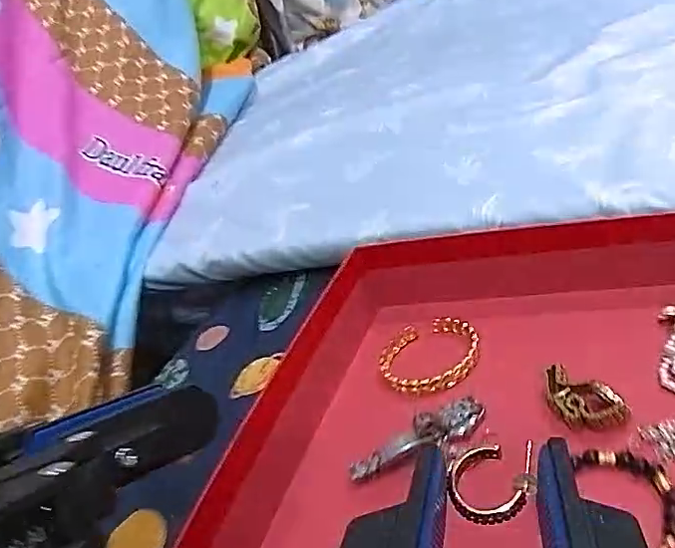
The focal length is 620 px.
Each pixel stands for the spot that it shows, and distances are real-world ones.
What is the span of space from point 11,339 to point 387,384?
35.9cm

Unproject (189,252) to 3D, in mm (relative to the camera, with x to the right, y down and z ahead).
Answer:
(-133, -20, 543)

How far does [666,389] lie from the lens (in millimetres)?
264

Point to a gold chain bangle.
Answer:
[430,356]

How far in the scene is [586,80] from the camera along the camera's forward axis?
53.2cm

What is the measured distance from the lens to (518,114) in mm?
517

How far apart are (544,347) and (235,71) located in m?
0.764

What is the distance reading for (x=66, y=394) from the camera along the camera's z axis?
0.492m

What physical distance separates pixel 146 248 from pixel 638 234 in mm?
441

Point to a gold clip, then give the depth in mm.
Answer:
(583, 396), 274 mm

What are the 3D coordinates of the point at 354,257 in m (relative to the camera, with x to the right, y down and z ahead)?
(0.011, -0.011, 0.399)

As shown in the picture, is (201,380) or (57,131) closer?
(201,380)

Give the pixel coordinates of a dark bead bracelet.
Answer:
[664,490]

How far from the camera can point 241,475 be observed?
289mm

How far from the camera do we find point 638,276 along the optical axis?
32.4 centimetres

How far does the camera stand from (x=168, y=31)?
79.7 centimetres

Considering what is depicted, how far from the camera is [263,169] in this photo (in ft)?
2.039

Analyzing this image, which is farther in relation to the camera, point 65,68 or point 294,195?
point 65,68

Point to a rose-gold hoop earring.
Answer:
(484, 485)

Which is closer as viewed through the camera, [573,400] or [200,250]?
[573,400]

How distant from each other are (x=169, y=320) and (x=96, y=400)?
0.361 ft
